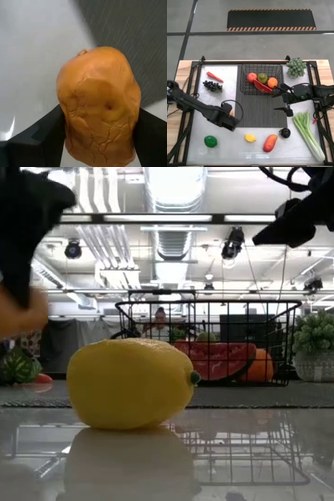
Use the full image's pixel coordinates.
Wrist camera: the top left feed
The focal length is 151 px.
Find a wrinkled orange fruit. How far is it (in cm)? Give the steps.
Pixel: (99, 115)
Edges: (61, 106), (139, 106)
Size in the image = 139 - 61 = 78 px
Actual size: about 4.3 cm
Distance = focal length * actual size / size in the image = 151 * 4.3 / 78 = 8.3 cm
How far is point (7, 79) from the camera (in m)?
0.169
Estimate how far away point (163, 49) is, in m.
0.175
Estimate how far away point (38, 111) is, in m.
0.174
